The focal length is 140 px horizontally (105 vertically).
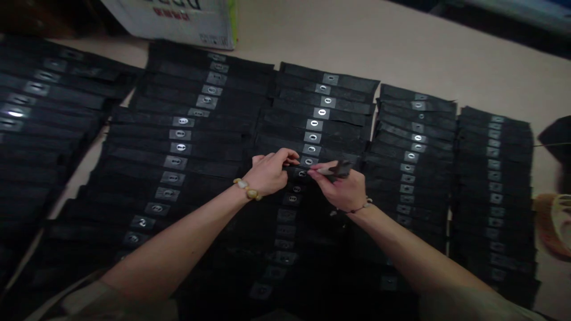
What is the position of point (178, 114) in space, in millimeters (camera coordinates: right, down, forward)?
(-212, -131, 300)

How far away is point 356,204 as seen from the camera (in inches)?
8.98

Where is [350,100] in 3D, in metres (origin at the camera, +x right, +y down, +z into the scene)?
(0.185, -0.210, 0.369)

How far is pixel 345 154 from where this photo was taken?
34.7 centimetres

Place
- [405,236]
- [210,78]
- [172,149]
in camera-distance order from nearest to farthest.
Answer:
[405,236], [172,149], [210,78]

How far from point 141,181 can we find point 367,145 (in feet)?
1.660

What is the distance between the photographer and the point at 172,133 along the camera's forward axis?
290 millimetres

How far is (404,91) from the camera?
401mm

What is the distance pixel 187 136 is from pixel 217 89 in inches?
6.18

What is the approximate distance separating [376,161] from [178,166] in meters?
0.447

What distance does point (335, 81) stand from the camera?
36.5 centimetres

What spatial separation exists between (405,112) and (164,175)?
24.49 inches

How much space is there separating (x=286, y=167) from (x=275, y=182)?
0.285ft

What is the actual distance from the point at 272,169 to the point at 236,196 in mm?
80

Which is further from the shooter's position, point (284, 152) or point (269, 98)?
point (269, 98)

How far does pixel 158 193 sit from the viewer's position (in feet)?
0.884

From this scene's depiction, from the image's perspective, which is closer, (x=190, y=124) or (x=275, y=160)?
(x=275, y=160)

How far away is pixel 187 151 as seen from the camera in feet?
0.961

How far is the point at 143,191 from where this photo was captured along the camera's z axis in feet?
0.882

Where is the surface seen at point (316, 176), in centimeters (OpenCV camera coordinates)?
(7.0, 3.8, 25.9)

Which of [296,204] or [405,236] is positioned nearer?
[405,236]

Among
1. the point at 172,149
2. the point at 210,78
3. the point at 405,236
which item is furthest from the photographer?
the point at 210,78

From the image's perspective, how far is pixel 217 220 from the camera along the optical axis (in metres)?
0.208
